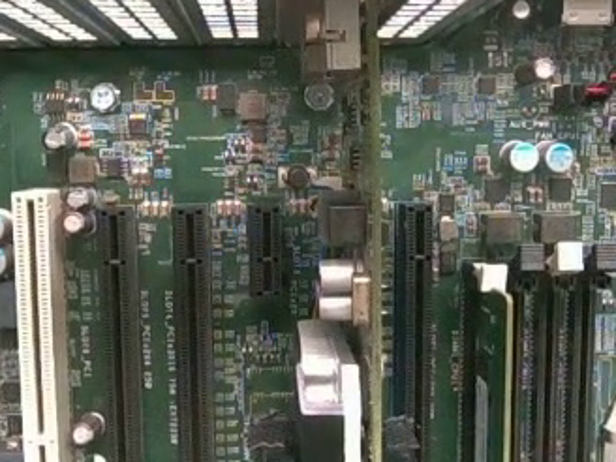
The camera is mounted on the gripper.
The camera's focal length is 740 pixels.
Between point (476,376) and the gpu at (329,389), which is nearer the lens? I'd say the gpu at (329,389).
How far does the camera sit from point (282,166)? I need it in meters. 0.206 m or so.
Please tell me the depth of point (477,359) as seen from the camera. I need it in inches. Estimated at 8.1 in.
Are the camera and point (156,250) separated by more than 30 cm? nope
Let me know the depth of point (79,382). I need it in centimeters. I'd estimate 20.9 cm.
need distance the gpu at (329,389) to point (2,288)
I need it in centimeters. About 10.9 cm, straight-line.
